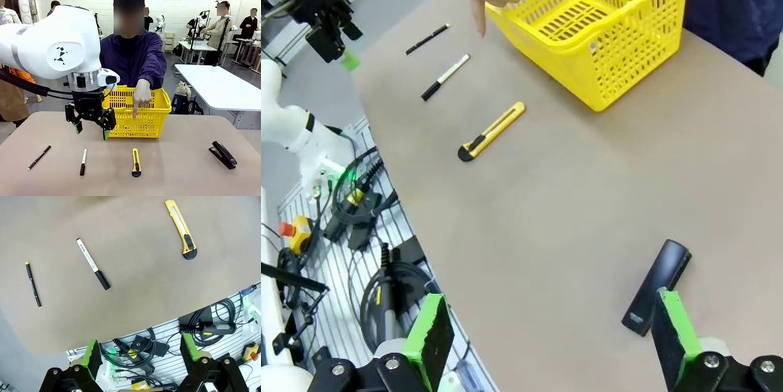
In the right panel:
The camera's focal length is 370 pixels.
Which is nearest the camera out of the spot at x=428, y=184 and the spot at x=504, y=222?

The spot at x=504, y=222

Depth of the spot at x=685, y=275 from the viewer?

~16.9 inches

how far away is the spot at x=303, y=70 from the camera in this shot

~134.4 inches

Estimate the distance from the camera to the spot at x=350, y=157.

~38.9 inches

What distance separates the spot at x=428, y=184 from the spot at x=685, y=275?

~17.7 inches

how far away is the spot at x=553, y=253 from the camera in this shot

~20.1 inches

